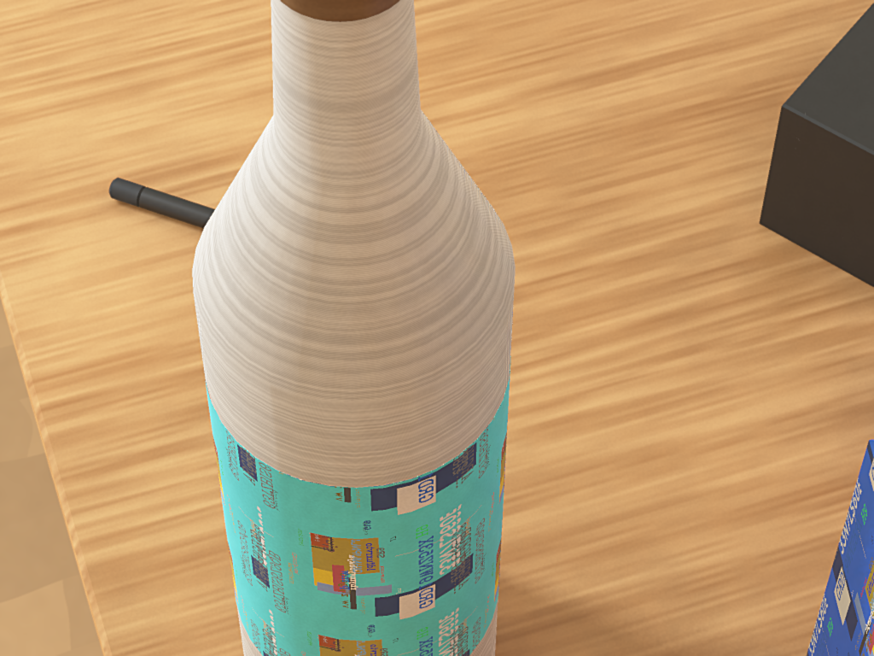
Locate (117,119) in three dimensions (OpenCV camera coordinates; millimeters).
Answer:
(-115, -75, 799)

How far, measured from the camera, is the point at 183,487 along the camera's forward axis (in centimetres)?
70.7

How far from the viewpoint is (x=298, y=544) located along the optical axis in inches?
21.93

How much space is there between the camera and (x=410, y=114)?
1.539 feet

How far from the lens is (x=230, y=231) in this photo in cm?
50.1

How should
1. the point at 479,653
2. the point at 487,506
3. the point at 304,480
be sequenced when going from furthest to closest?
the point at 479,653 > the point at 487,506 > the point at 304,480

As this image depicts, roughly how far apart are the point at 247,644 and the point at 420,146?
211 mm

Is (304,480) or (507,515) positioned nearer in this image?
(304,480)

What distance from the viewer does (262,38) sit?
823 mm

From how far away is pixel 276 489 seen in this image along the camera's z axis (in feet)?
1.772

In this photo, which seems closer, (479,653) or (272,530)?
(272,530)

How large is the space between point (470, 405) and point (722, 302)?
246mm

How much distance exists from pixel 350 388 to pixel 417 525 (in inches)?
2.51

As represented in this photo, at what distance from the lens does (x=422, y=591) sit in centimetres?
57.7

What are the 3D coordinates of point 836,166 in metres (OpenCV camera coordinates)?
(0.130, -0.052, 0.724)

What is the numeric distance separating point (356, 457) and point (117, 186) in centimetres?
27.9

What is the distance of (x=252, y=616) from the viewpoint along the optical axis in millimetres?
613

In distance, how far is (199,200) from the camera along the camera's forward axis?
77.6 centimetres

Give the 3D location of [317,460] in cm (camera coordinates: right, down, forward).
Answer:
(-2.8, 3.1, 52.2)

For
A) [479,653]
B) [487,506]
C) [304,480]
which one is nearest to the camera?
[304,480]

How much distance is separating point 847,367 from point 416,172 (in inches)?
11.61

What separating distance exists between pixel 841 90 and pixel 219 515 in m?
0.243
